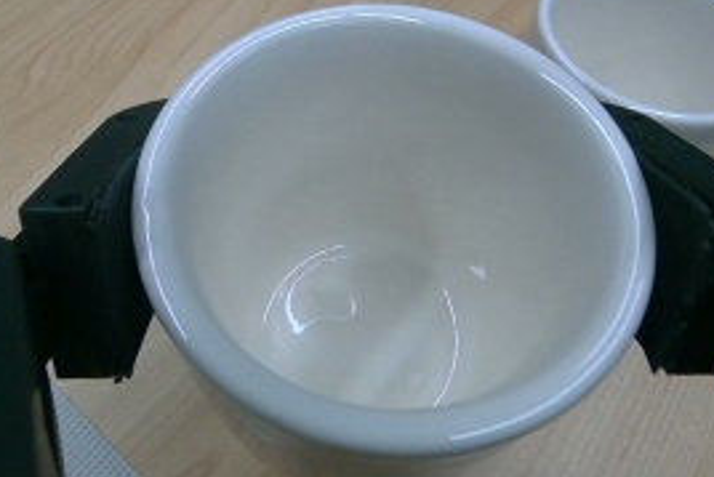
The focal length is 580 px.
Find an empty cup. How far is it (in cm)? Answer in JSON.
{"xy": [390, 238], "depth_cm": 12.4}
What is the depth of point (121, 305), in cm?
7.8
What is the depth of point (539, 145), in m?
0.10
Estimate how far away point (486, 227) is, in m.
0.11
